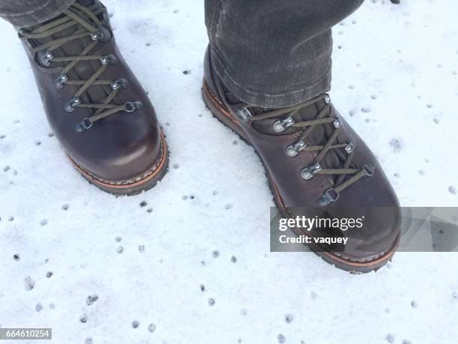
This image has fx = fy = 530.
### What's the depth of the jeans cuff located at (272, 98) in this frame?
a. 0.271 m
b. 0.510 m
b

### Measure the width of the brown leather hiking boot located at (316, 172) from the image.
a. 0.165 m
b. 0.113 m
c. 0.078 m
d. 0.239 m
b

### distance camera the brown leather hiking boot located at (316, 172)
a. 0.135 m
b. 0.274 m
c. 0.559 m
c

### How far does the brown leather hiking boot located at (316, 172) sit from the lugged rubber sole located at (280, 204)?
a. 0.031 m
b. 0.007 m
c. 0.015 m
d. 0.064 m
d

